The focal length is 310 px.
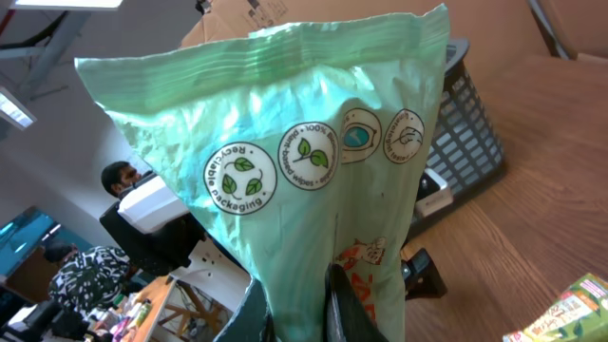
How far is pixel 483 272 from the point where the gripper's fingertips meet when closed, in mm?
530

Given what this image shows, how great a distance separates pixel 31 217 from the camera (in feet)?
11.269

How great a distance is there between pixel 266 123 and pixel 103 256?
2780 mm

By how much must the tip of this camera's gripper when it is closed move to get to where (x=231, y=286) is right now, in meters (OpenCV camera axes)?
(-0.108, 0.146, 0.381)

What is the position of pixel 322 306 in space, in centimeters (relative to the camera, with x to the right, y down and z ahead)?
(0.6, 3.5, 7.9)

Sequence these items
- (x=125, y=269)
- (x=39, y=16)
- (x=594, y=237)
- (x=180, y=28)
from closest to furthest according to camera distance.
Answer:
1. (x=594, y=237)
2. (x=125, y=269)
3. (x=39, y=16)
4. (x=180, y=28)

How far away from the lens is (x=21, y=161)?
3.293 m

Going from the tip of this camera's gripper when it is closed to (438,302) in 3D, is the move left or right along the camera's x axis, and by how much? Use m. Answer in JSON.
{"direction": "right", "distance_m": 0.235}

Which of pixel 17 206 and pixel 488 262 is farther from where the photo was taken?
pixel 17 206

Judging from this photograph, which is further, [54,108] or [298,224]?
[54,108]

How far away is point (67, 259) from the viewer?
2320 mm

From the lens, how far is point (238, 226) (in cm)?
7.5

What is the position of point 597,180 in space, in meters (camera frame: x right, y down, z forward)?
(0.472, 0.016, 0.487)

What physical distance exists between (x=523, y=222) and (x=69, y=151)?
4053 millimetres

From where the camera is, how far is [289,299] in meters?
0.077

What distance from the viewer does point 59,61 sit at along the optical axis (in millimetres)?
3037

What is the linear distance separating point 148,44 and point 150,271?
328.2 cm

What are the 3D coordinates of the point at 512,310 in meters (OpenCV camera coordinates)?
(0.304, 0.202, 0.439)

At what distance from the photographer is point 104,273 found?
2.275m

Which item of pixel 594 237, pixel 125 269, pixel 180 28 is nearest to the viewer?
pixel 594 237

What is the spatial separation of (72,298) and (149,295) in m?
0.870

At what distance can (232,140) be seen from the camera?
0.075m

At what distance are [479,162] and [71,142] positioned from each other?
3932mm

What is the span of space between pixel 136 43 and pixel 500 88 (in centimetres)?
330.8

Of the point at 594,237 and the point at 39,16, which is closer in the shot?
the point at 594,237

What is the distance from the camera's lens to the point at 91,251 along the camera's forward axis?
2.305 m

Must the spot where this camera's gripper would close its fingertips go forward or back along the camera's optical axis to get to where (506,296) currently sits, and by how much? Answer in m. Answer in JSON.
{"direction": "forward", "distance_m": 0.361}
